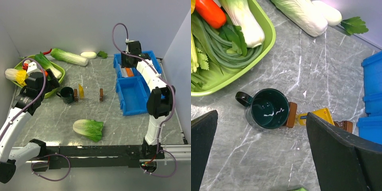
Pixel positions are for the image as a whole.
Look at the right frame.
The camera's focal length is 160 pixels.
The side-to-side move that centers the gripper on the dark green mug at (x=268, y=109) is 0.2 inches right.
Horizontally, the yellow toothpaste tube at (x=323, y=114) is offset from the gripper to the right.
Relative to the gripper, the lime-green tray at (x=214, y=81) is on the left.
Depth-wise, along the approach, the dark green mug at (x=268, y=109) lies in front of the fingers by 6.2 inches.
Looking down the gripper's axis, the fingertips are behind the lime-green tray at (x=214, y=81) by 7.6 inches.
